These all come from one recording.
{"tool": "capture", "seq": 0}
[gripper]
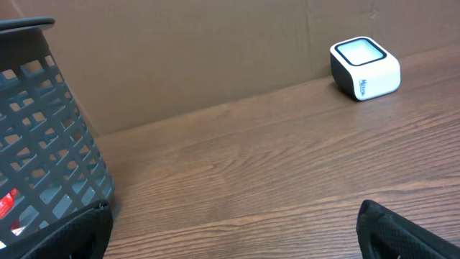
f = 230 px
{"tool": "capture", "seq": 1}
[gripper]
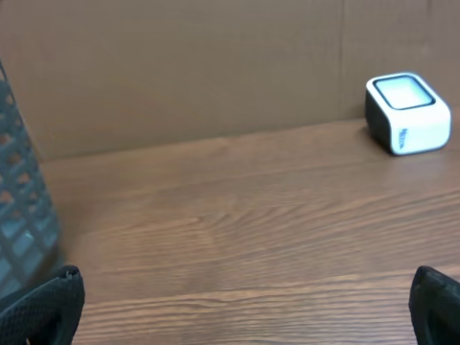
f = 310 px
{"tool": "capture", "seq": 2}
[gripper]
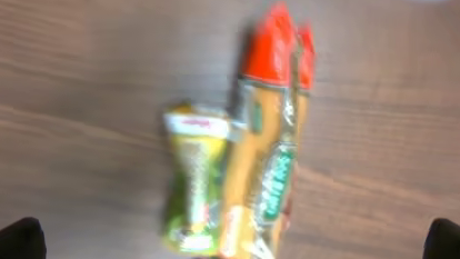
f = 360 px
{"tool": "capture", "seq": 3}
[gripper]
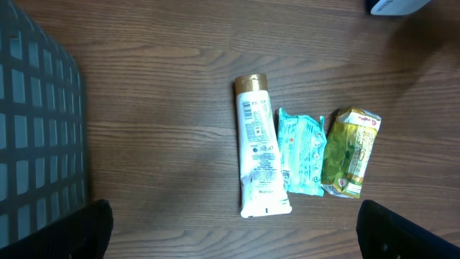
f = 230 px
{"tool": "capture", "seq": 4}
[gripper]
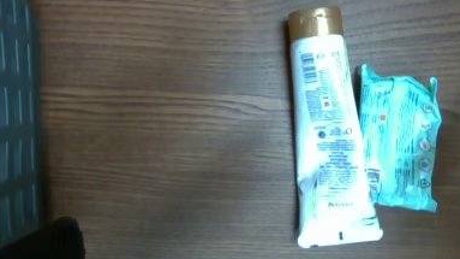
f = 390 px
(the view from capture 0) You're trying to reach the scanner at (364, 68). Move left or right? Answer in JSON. {"estimate": "right"}
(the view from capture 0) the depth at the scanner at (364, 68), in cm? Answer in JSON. {"estimate_cm": 43.3}
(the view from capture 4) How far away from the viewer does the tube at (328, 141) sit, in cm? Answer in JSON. {"estimate_cm": 33.9}
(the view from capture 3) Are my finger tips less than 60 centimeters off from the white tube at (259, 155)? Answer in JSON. {"estimate": true}
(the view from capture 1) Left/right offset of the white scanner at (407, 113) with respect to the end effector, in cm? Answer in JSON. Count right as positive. {"right_cm": 24.1}
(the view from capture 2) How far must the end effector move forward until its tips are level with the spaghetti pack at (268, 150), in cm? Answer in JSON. {"estimate_cm": 21.3}
